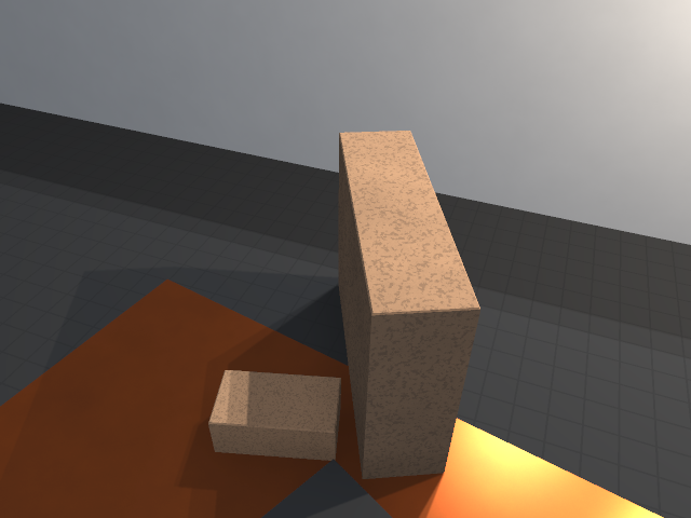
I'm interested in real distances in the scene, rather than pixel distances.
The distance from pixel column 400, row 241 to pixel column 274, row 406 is 14.4 cm.
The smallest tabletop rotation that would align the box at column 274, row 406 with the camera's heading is 86°.
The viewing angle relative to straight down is 51°.
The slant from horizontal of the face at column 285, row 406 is 0°.
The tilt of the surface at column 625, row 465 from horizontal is 0°.
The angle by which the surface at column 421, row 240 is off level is 0°.
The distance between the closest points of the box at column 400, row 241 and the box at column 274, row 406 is 0.9 cm.
